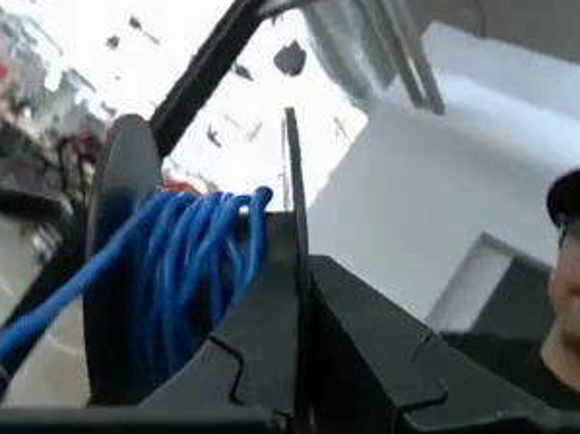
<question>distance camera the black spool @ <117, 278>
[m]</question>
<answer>0.12</answer>
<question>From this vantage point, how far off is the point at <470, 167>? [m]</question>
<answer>3.56</answer>
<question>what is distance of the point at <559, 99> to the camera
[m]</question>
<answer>3.44</answer>
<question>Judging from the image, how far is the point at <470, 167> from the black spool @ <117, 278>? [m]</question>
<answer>3.60</answer>
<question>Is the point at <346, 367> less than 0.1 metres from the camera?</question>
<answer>yes</answer>
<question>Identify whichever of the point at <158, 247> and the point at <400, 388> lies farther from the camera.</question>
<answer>point at <158, 247></answer>
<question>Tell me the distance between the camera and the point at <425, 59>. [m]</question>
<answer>3.49</answer>
